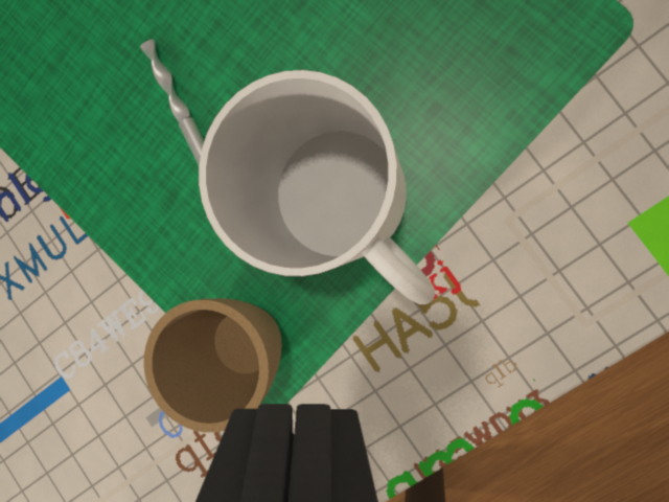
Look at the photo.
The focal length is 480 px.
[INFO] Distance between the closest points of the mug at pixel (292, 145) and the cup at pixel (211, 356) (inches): 1.4
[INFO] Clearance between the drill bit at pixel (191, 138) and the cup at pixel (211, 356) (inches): 2.8
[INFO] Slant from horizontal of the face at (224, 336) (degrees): 0
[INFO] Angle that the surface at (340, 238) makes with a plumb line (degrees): 90
